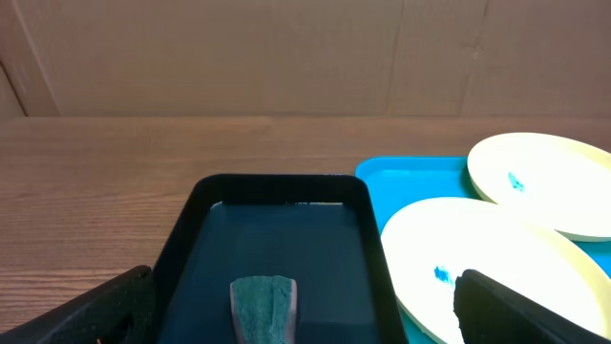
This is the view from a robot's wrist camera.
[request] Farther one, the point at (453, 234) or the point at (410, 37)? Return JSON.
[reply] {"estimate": "point at (410, 37)"}
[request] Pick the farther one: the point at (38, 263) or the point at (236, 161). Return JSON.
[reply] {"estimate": "point at (236, 161)"}
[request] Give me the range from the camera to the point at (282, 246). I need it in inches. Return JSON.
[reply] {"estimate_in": 12.4}
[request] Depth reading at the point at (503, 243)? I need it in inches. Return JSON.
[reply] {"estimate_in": 12.2}
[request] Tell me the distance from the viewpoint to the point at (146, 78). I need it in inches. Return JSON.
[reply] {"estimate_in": 22.9}
